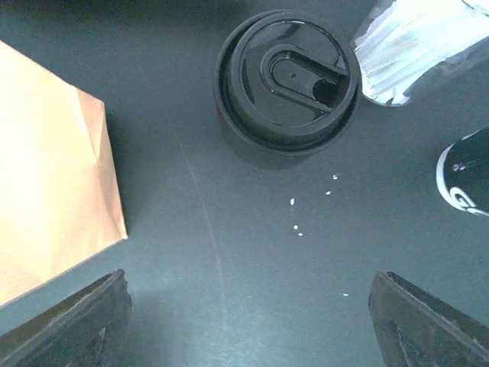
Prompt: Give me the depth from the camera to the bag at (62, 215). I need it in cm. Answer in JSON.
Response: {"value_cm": 15.0}

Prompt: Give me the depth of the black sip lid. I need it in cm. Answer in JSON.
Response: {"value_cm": 16.7}

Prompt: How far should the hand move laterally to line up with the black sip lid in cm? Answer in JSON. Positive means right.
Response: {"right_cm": 2.2}

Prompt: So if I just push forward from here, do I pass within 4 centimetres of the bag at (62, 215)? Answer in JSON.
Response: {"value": false}

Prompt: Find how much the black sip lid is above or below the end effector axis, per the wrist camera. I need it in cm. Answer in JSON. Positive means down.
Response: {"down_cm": -5.2}

